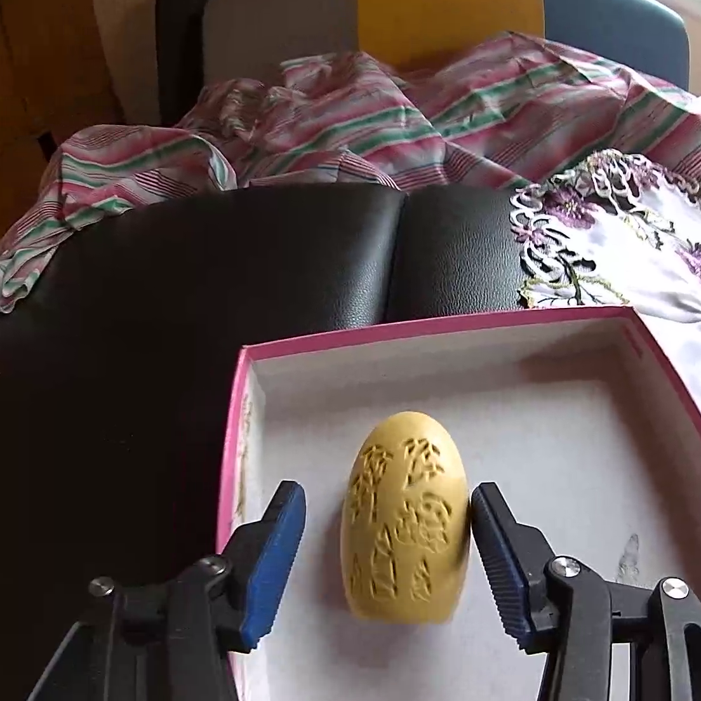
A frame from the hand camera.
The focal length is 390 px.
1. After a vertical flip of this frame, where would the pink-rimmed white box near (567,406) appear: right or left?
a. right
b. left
a
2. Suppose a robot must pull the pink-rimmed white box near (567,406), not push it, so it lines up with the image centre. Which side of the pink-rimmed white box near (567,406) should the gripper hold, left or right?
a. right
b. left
b
